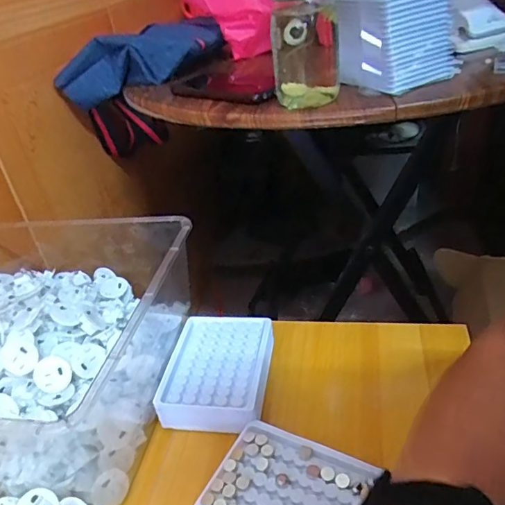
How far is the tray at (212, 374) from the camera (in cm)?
50.0
